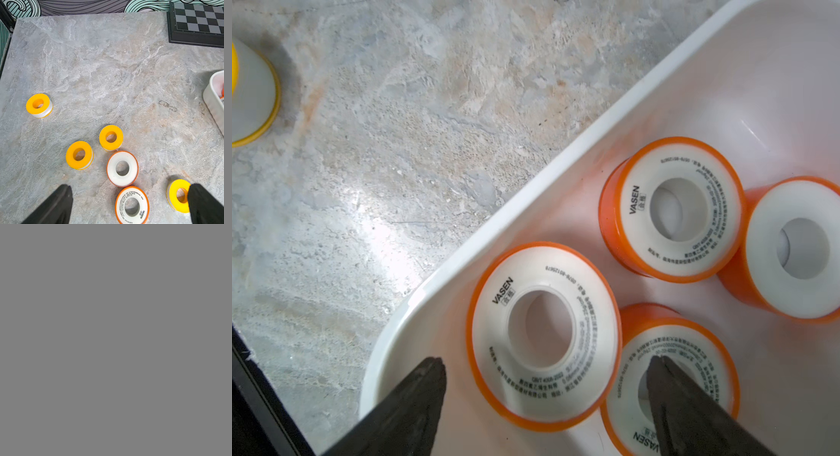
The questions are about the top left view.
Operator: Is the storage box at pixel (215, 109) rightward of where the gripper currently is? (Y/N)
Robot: Y
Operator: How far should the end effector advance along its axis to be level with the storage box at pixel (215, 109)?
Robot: 28.0 centimeters
